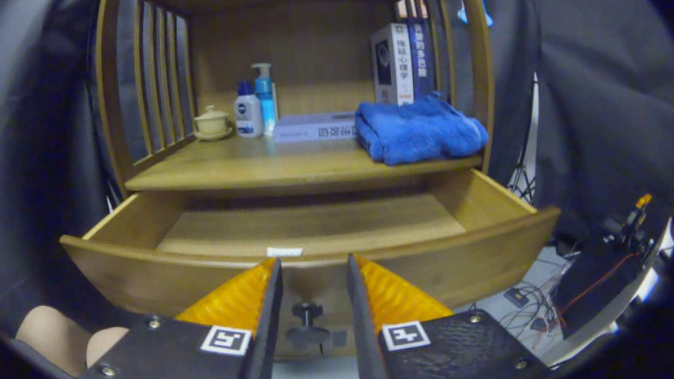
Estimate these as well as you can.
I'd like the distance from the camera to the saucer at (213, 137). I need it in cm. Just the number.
53.4
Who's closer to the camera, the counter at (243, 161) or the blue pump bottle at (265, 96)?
counter
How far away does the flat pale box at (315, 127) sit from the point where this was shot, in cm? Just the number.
48.8
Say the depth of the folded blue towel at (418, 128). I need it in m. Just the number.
0.320
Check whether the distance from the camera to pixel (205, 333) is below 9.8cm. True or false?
true
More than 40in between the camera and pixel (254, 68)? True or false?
false
